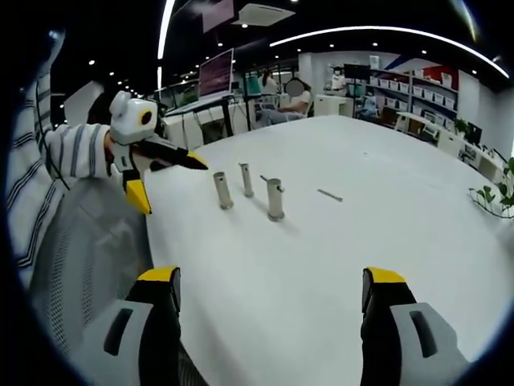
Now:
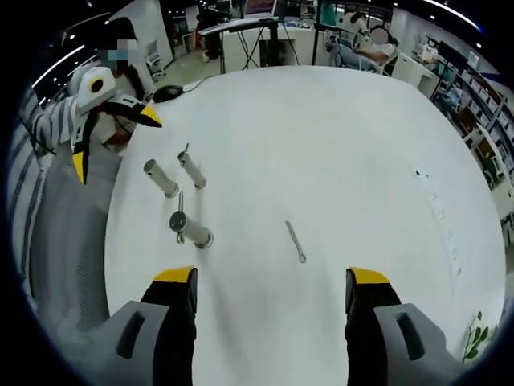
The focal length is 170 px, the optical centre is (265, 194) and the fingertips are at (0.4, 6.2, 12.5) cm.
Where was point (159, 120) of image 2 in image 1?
[203, 162]
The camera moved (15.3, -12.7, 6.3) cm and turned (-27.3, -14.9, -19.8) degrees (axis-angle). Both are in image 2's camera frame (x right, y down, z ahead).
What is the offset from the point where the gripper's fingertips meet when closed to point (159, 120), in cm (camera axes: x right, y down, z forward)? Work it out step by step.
In image 1: (203, 162)
Lens distortion: too large to triangulate
Depth by eye ≈ 20.8 cm
Right of the camera ≈ -16.6 cm
Down from the camera ≈ -11.6 cm
From the fingertips = (right, down, depth) − fingertips = (-16.6, -11.6, 20.8) − (0.4, 6.2, 12.5) = (-17.0, -17.8, 8.3) cm
Between the fingers? no
